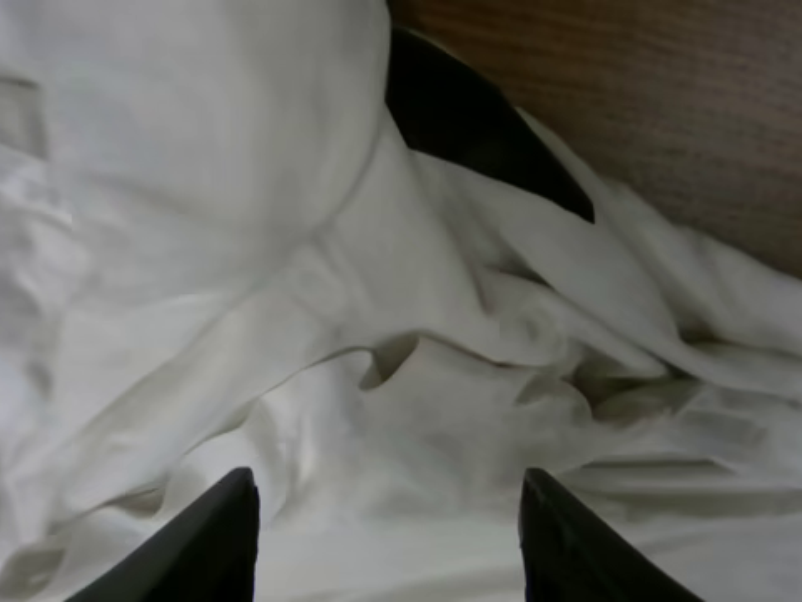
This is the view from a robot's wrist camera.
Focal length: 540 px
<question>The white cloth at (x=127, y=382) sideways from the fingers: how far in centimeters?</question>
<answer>left by 7cm</answer>
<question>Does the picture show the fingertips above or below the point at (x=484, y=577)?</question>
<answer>above</answer>
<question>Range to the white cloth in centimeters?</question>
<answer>14cm</answer>
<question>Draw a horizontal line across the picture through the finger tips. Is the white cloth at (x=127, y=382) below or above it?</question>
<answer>above</answer>
